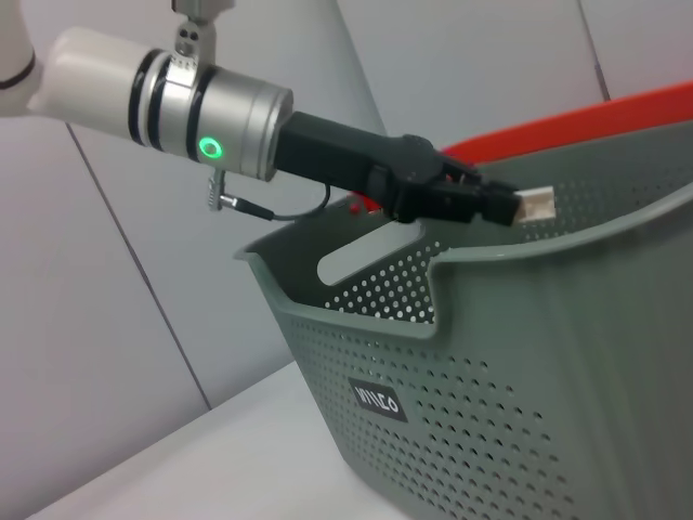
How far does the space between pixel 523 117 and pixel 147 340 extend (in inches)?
19.92

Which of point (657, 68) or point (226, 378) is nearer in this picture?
point (657, 68)

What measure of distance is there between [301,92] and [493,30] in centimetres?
31.3

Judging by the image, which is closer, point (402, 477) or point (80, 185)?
point (402, 477)

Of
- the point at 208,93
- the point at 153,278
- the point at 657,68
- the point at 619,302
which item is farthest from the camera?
the point at 153,278

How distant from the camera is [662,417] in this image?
0.236m

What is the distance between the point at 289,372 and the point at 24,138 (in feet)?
1.313

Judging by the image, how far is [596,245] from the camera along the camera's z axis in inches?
8.29

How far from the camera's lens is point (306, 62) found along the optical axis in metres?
0.847

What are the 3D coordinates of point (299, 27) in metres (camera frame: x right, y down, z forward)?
(-0.068, -0.298, 0.838)

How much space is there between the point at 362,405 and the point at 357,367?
0.039m

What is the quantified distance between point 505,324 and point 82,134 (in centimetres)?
64.4

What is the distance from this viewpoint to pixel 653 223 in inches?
8.23

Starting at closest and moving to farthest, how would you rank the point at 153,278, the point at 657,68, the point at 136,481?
the point at 657,68 → the point at 136,481 → the point at 153,278

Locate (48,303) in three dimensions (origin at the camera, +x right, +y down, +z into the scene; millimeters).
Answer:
(-346, 47, 753)

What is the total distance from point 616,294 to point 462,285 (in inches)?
2.26

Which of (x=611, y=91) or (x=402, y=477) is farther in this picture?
(x=611, y=91)

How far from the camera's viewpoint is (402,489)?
1.363 feet

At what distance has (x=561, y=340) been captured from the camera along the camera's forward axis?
0.770ft

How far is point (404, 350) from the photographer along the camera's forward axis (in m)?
0.321

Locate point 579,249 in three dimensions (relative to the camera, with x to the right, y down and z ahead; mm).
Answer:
(73, -4, 212)

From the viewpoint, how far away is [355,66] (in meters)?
0.873

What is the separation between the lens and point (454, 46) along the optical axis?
0.662m
